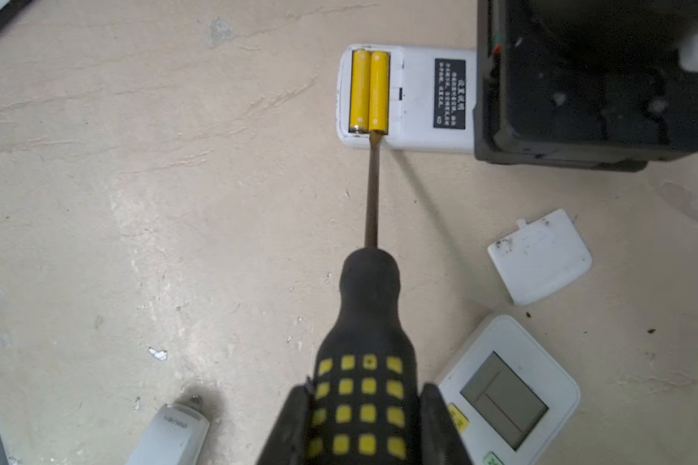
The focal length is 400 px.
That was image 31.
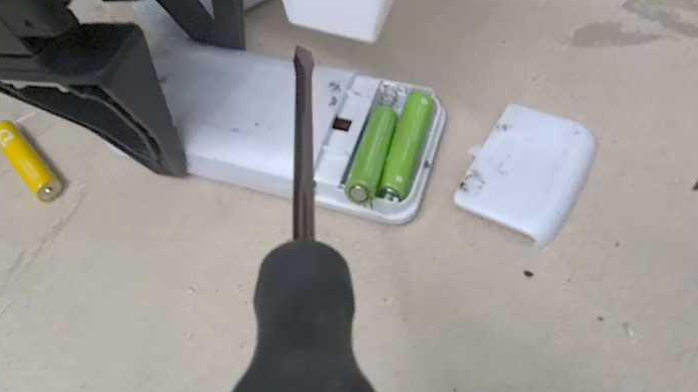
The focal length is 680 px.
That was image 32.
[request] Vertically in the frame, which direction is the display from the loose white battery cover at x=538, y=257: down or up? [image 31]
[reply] down
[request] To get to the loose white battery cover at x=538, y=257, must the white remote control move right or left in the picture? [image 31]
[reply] right
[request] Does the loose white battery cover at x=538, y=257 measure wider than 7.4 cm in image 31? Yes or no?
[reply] No.
